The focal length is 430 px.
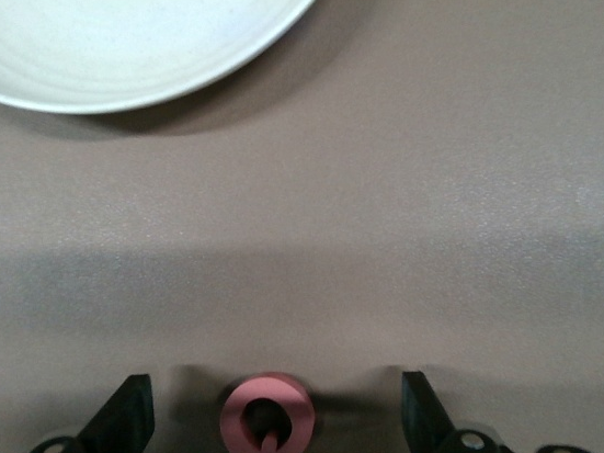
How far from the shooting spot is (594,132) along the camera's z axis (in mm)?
151

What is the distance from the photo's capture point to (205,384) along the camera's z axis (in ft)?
0.519

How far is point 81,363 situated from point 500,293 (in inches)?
6.25

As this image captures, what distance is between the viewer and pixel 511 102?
0.155 m

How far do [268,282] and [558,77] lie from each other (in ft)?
0.431

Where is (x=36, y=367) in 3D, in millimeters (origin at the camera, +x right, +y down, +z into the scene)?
(-103, 55, 164)

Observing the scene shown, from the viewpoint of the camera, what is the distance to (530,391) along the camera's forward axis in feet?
0.485

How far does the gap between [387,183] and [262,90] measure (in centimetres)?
6.0

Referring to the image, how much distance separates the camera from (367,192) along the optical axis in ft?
0.516

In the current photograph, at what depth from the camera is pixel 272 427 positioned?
155 mm

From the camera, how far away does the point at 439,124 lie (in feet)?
0.513

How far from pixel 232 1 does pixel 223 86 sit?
3.2cm

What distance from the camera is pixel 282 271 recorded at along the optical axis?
0.519 ft

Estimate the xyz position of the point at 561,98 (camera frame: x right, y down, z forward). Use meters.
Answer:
(0.095, -0.047, 0.153)

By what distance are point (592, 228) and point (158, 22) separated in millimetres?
179

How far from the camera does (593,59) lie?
153mm

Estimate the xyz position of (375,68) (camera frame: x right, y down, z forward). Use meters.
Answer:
(0.028, -0.060, 0.160)

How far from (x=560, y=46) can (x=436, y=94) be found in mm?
49
